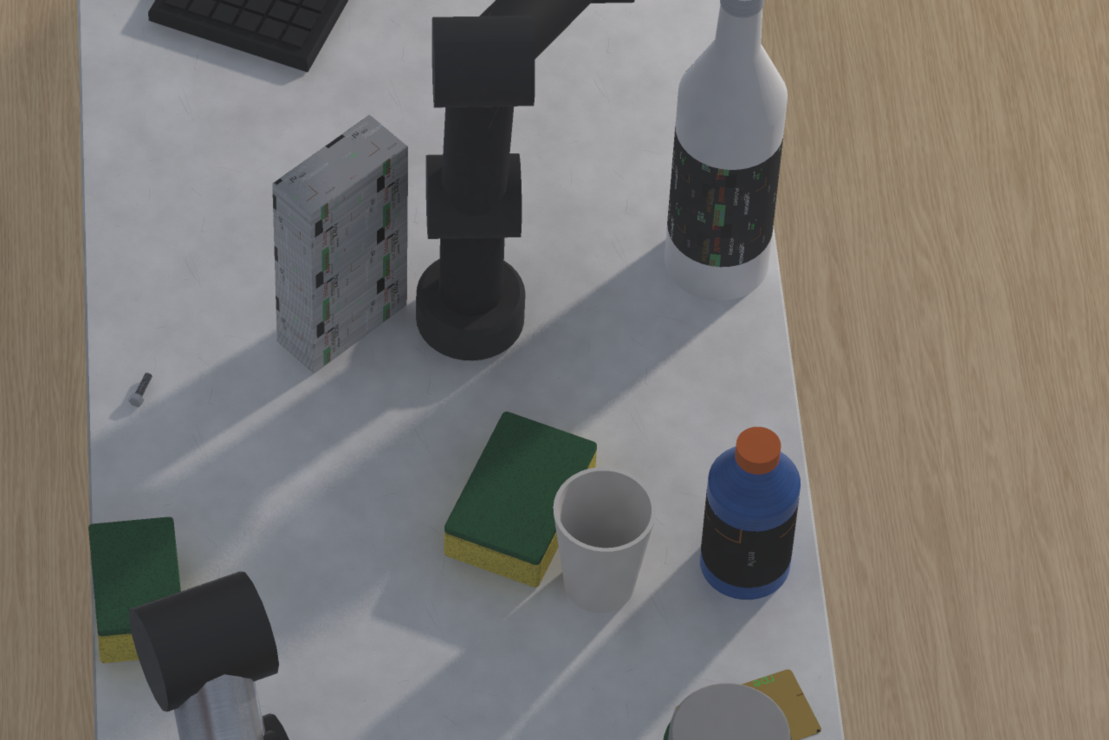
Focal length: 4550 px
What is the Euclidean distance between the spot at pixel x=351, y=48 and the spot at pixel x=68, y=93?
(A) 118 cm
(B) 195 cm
A
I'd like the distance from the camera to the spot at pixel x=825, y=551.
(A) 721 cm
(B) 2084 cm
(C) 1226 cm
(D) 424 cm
D
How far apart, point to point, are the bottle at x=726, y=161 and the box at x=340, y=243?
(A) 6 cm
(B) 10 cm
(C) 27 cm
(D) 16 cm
C
